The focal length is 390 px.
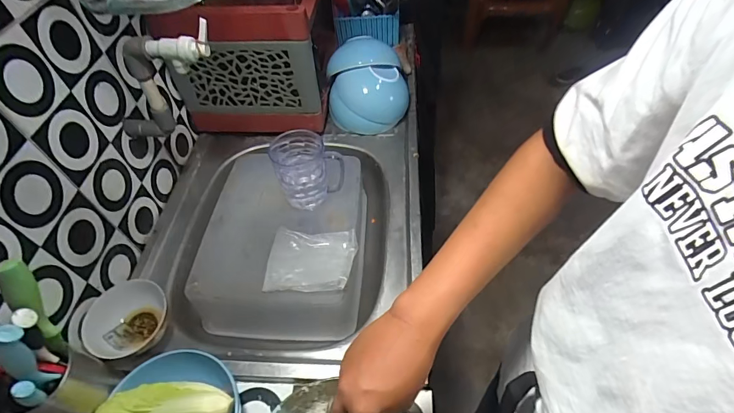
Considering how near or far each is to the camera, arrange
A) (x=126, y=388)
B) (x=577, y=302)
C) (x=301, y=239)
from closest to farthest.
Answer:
(x=577, y=302) → (x=126, y=388) → (x=301, y=239)

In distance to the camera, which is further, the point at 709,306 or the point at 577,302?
the point at 577,302

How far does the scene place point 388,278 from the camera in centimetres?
67.1

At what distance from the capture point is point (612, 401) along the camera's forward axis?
0.29 m

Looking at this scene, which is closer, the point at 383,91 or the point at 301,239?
the point at 301,239

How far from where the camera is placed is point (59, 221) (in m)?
0.55

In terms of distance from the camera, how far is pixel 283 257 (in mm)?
648

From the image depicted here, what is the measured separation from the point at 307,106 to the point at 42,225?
50.1 centimetres

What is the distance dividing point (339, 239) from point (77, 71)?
1.516ft

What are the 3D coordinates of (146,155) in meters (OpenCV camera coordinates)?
(-0.409, -0.094, 0.730)

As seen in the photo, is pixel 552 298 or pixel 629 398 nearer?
pixel 629 398

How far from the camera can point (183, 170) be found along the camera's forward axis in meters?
0.84

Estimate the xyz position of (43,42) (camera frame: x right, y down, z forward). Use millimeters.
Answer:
(-422, -215, 513)

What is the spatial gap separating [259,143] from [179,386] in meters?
0.55

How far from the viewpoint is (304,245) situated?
661 mm

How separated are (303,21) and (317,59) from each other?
0.35 metres

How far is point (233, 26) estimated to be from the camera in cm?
69.7

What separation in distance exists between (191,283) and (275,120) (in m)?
0.40

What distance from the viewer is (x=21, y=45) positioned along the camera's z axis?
0.48 m

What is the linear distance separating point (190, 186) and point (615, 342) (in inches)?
29.30

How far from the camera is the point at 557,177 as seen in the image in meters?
0.38

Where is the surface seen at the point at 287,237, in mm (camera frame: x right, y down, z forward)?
(-136, 53, 667)

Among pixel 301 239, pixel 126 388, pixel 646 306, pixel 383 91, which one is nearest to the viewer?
pixel 646 306
